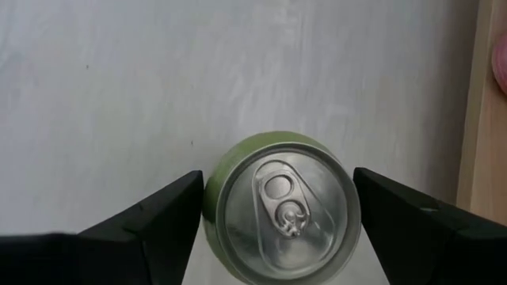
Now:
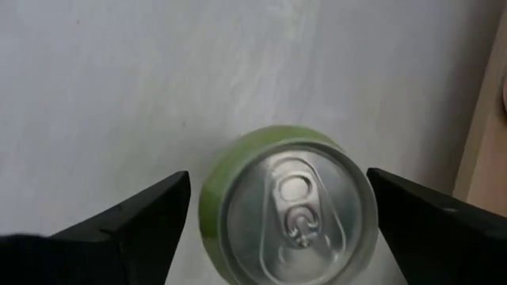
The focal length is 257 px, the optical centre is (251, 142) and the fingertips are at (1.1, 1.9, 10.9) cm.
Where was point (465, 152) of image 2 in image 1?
[464, 140]
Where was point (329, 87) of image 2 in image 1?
[326, 87]
